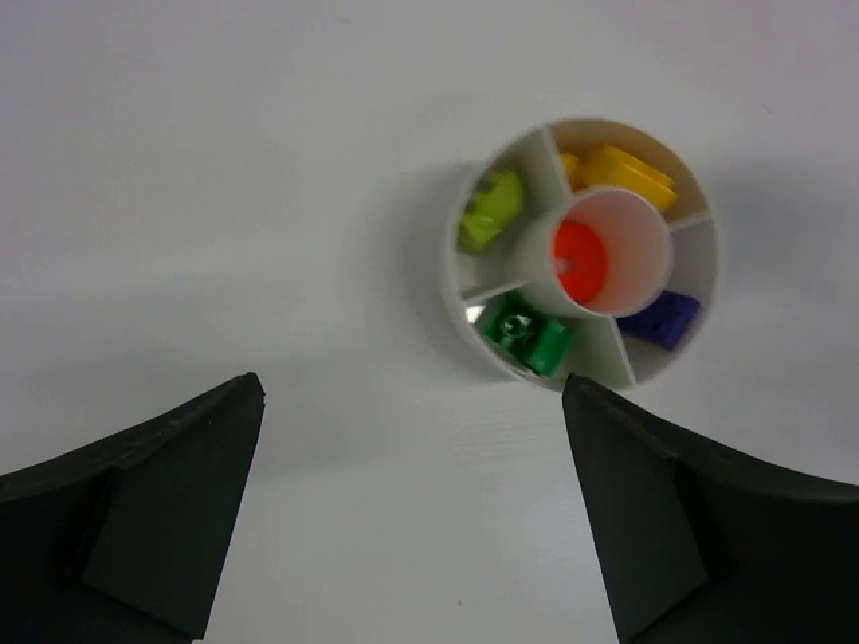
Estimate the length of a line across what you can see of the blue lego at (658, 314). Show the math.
Real size ≈ 3.0 cm
Endpoints: (648, 341), (667, 292)
Apparent size = √((667 - 648)² + (341 - 292)²) = 53 px
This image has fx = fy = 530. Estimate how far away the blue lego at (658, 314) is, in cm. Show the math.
Depth = focal length · real size / apparent size = 530 · 3.0 / 53 = 30.0 cm
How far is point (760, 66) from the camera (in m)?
0.39
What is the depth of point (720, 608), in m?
0.07
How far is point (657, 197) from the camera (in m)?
0.26
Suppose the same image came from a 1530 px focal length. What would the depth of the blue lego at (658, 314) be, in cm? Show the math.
Depth = focal length · real size / apparent size = 1530 · 3.0 / 53 = 86.6 cm
